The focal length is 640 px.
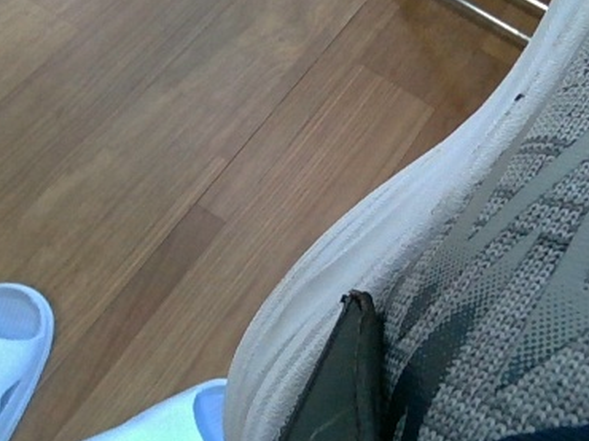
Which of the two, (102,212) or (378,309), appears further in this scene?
(102,212)

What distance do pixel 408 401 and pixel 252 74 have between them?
610 mm

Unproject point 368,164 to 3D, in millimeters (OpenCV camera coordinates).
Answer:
(73, -55, 619)

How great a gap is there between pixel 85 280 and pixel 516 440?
1.702 ft

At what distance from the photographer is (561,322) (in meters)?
0.064

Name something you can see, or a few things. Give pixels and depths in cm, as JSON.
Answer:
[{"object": "thick white sole", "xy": [475, 156], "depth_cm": 11.0}]

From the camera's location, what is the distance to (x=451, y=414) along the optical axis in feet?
0.227

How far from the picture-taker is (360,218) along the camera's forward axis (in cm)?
11.9

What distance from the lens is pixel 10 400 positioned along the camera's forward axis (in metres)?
0.485

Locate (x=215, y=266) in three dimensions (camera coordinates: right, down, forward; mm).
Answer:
(-67, 39, 556)

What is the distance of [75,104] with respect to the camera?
2.035ft

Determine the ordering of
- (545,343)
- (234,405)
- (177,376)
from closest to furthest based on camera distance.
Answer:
(545,343) < (234,405) < (177,376)

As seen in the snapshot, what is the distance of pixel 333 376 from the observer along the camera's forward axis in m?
0.075

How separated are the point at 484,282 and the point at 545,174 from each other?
1.7 centimetres

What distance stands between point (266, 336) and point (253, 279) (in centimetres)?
44.1

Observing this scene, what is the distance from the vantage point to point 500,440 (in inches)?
2.53

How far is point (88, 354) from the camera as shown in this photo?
513 millimetres
